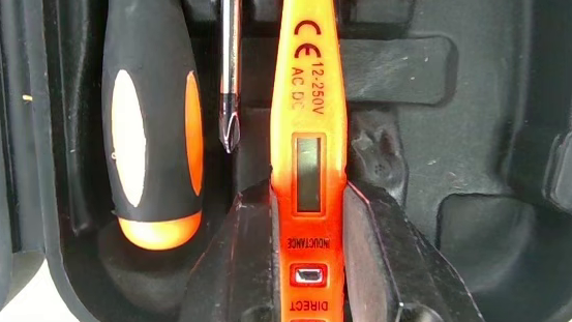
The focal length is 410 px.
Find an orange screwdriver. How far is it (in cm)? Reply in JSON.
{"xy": [301, 128], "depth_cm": 8.8}
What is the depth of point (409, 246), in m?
0.069
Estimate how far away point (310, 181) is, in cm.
9.0
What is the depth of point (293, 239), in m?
0.092
